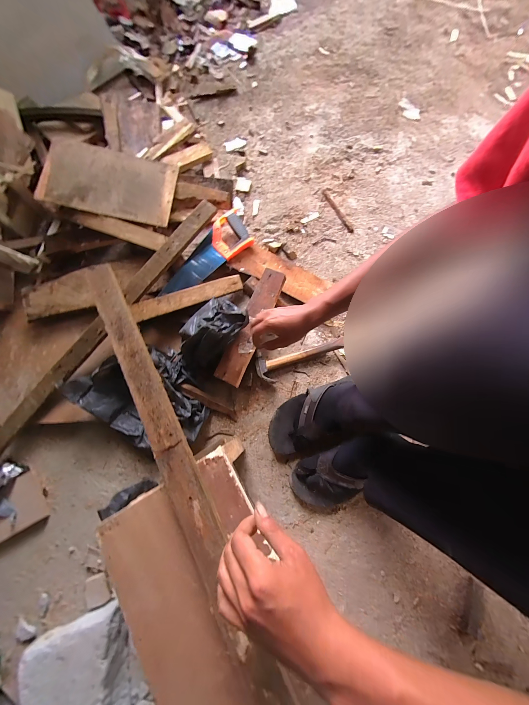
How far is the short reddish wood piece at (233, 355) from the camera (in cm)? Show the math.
Endpoints: (277, 272), (225, 382)
Actual size ≈ 30.4 cm
Size in the image = √((277 - 225)² + (382 - 272)²) = 122 px
Focal length ≈ 250 px
Distance from the camera = focal length · actual size / size in the image = 250 · 30.4 / 122 = 62.3 cm
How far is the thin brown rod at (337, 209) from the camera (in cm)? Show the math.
Endpoints: (322, 190), (353, 233)
Actual size ≈ 16.5 cm
Size in the image = √((353 - 322)² + (233 - 190)²) = 53 px
Distance from the camera = focal length · actual size / size in the image = 250 · 16.5 / 53 = 77.8 cm
